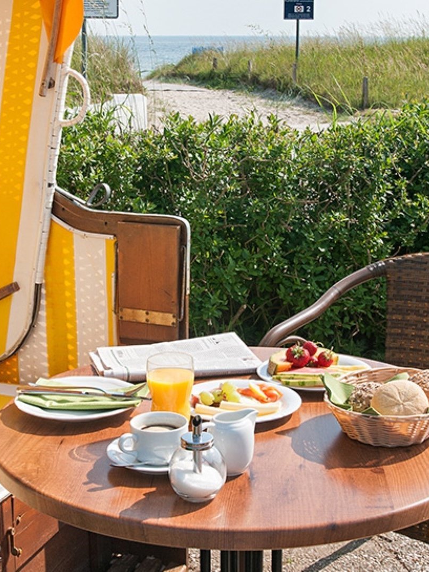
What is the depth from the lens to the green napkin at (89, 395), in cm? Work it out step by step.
Opposite edges: (17, 393), (146, 397)
Actual size across the view ≈ 27.4 cm
Size in pixels = √((146 - 17)² + (397 - 393)²) = 129 px
Focal length ≈ 800 px
Distance from the camera = focal length × actual size / size in pixels = 800 × 27.4 / 129 = 169.9 cm
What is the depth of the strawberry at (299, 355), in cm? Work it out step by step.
Opposite edges: (285, 356), (310, 356)
Actual size across the view ≈ 5.9 cm
Size in pixels = 310 - 285 = 25 px
Distance from the camera = focal length × actual size / size in pixels = 800 × 5.9 / 25 = 188.8 cm
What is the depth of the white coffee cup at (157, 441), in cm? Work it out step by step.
Opposite edges: (119, 438), (181, 437)
Actual size across the view ≈ 11.0 cm
Size in pixels = √((181 - 119)² + (438 - 437)²) = 62 px
Distance from the camera = focal length × actual size / size in pixels = 800 × 11.0 / 62 = 141.9 cm
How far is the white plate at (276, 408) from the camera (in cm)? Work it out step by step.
Opposite edges: (192, 396), (301, 403)
Actual size across the view ≈ 23.8 cm
Size in pixels = √((301 - 192)² + (403 - 396)²) = 109 px
Distance from the camera = focal length × actual size / size in pixels = 800 × 23.8 / 109 = 174.7 cm
